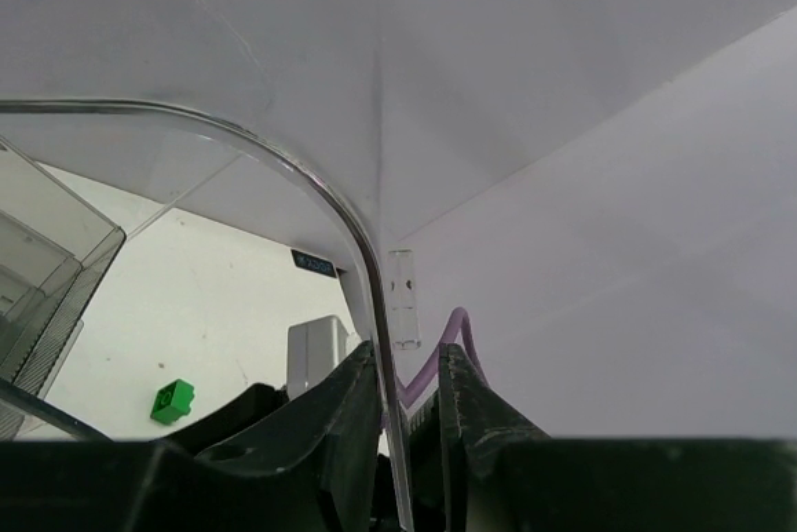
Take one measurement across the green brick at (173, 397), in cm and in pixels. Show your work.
Actual span ≈ 4.4 cm
Opposite edges: (167, 423), (179, 379)
Span in the image = √((179 − 167)² + (423 − 379)²) = 46 px
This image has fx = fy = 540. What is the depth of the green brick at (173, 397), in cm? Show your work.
Depth = focal length × actual span / span in the image = 540 × 4.4 / 46 = 51.7 cm
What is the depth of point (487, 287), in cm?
88.9
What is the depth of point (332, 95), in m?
0.601
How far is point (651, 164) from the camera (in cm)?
79.4
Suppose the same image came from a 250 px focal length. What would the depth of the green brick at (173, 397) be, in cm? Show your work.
Depth = focal length × actual span / span in the image = 250 × 4.4 / 46 = 23.9 cm
